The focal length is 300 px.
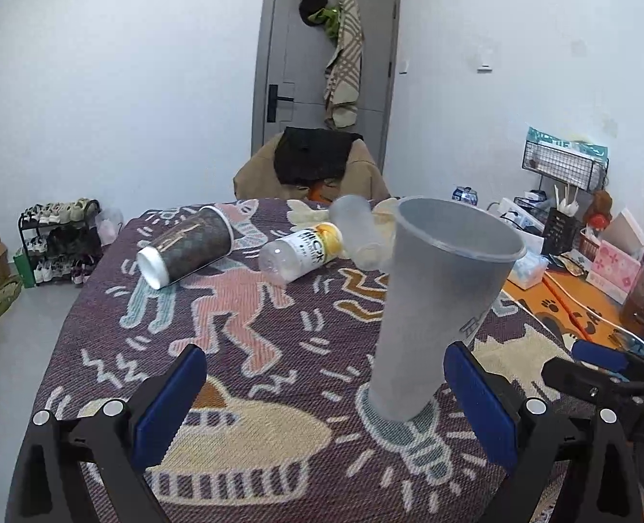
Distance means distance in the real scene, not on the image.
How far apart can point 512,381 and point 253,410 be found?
0.286m

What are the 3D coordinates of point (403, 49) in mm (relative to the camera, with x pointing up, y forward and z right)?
(1372, 1513, 527)

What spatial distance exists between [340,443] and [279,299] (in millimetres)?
215

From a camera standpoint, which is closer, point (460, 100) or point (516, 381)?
point (516, 381)

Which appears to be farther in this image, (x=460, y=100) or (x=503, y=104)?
(x=460, y=100)

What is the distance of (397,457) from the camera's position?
0.205 meters

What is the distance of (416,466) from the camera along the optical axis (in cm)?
19.6

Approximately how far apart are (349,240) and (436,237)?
281 millimetres

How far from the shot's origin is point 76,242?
4.524 ft

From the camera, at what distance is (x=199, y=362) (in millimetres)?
103

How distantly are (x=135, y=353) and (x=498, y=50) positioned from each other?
59.57 inches

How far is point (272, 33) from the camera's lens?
53.67 inches

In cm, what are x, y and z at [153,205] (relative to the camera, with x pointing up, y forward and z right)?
(35.7, 165.9, -107.5)

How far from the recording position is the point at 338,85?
1.512 m

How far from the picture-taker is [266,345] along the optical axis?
31.3 cm

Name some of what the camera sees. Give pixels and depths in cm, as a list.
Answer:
- table [237,436]: 21.1 cm
- grey cup [440,310]: 15.7 cm

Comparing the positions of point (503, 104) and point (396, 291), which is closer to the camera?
point (396, 291)

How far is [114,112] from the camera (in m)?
1.291
